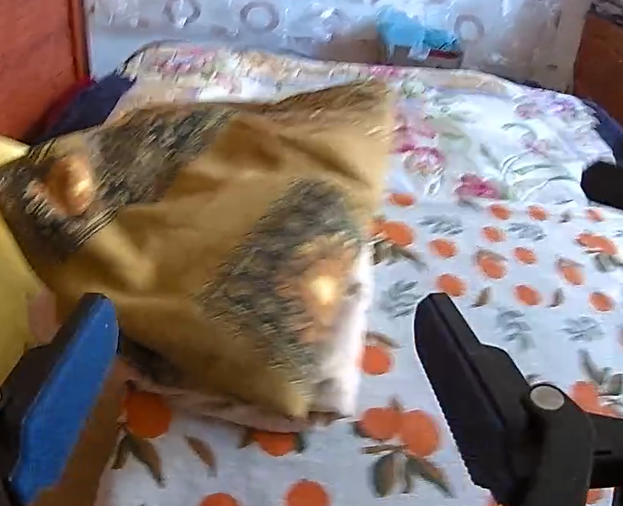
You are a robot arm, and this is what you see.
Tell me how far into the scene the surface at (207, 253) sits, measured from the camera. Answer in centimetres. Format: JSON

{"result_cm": 21.7}

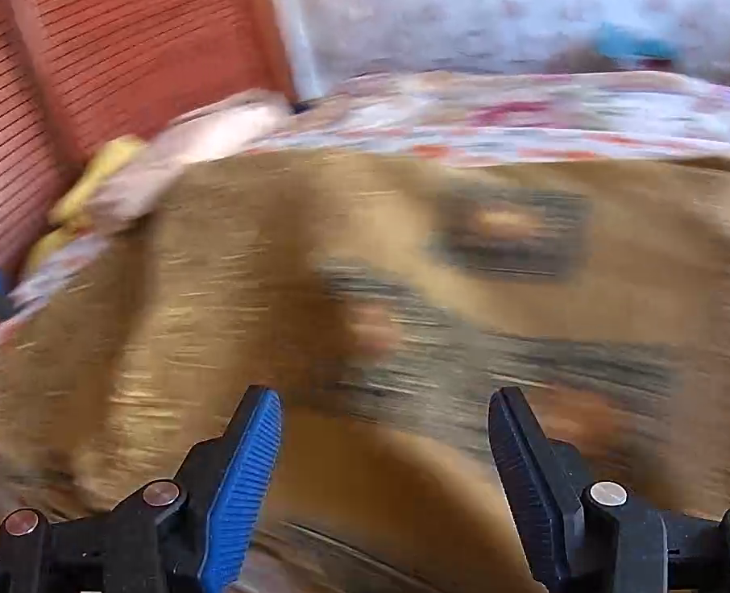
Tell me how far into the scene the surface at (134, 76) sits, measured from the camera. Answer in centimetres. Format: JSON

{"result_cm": 103.3}

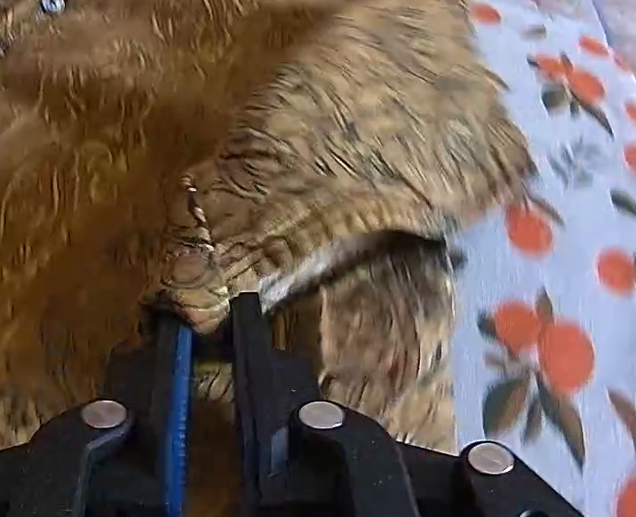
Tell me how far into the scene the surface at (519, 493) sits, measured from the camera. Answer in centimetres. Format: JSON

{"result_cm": 6.4}

